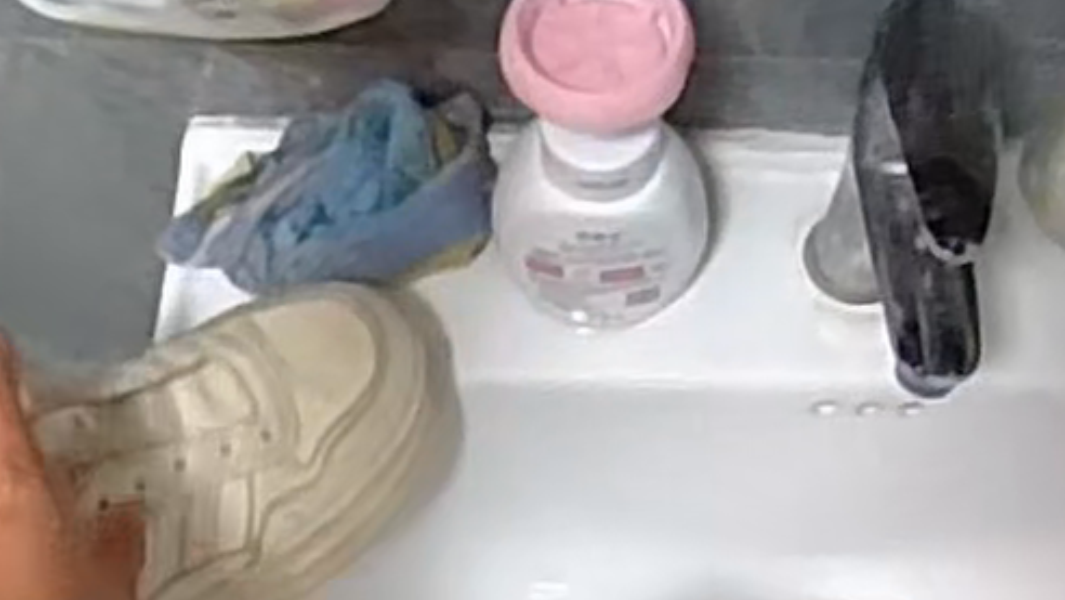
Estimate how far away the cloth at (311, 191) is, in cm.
67.4
